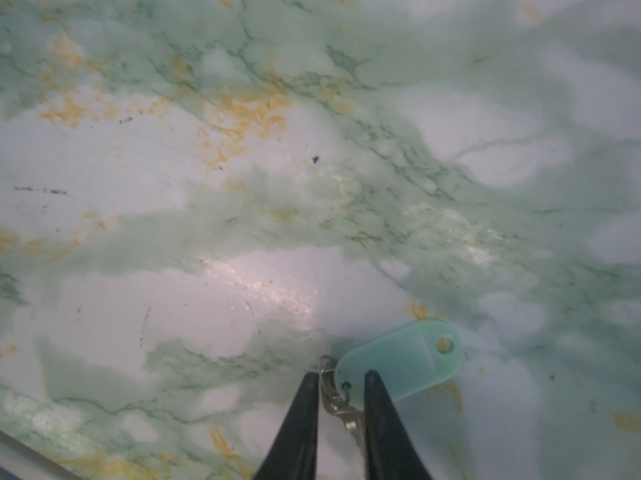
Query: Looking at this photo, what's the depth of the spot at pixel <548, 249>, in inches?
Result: Around 3.4 inches.
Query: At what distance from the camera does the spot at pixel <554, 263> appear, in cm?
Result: About 8.6 centimeters from the camera.
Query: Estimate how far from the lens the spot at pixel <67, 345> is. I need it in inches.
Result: Looks like 5.3 inches.
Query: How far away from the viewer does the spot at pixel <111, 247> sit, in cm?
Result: I'd say 12.3 centimeters.
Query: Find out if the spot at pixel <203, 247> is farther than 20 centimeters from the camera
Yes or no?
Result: No.
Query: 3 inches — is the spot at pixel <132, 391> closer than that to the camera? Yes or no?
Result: No.
